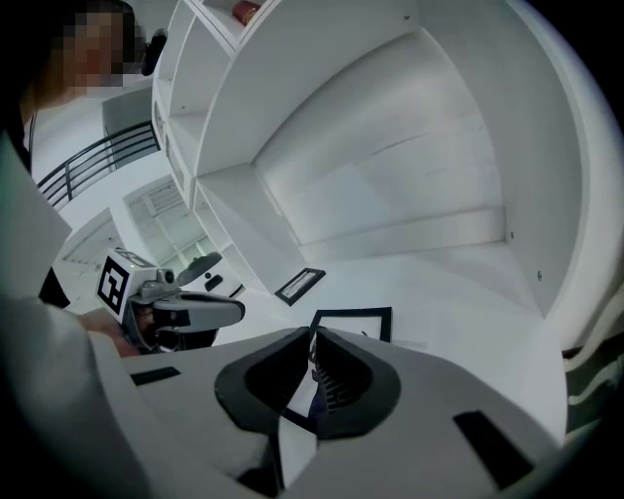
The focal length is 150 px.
Relative to the camera, the surface at [308, 162] sits at a depth of 0.427 metres.
The camera is separated from the surface at [331, 143] by 0.355 metres.
The straight-line distance between the surface at [372, 174] and the surface at [383, 360] is 0.400 metres.
